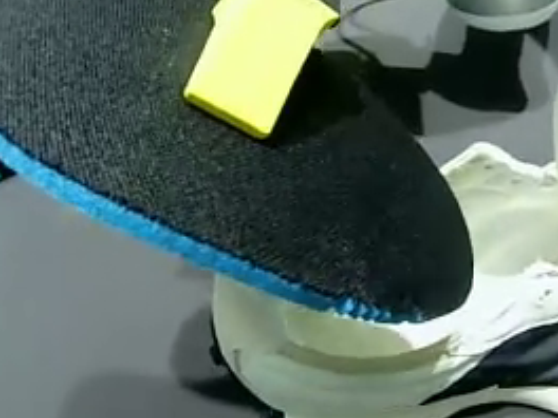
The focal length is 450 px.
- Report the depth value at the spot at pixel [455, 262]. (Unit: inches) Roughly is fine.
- about 5 in
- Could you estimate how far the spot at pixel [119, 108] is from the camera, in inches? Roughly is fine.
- about 3 in
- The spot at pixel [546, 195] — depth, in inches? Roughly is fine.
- about 7 in
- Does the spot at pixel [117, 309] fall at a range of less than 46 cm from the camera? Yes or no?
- yes
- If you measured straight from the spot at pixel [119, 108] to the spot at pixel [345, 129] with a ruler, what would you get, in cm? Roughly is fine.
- about 6 cm
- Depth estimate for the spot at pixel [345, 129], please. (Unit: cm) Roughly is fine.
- about 12 cm
